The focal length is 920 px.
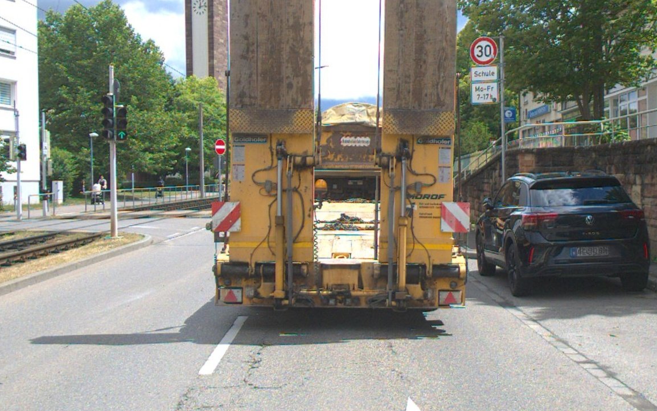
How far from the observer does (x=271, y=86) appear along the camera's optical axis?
886cm

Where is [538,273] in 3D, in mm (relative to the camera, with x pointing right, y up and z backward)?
(2674, -826, -11642)

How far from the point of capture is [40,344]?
8.61 m

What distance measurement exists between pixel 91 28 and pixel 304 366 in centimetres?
5826

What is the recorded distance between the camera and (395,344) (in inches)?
344

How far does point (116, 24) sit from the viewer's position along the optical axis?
2456 inches

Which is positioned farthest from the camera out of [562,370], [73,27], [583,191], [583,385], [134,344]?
[73,27]

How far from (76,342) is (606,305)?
6.02 metres

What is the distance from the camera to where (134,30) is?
2470 inches

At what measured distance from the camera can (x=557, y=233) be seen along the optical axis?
37.9 ft

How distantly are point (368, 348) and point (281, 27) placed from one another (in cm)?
302

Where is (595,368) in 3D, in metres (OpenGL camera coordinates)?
(2.17, -1.26, -7.44)

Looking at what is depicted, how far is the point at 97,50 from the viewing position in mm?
69173

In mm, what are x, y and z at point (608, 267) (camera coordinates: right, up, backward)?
(3545, -747, -11572)

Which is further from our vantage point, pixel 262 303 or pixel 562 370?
pixel 262 303

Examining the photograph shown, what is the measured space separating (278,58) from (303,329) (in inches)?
104

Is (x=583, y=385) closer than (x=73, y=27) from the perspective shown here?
Yes

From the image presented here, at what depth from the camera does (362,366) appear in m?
7.57

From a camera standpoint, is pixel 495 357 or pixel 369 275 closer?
pixel 495 357

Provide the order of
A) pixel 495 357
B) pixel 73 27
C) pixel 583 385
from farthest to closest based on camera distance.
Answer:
pixel 73 27, pixel 495 357, pixel 583 385

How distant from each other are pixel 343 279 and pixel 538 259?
3.36m

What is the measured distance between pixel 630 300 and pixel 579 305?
0.71m

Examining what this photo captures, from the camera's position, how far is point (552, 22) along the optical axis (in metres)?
21.1
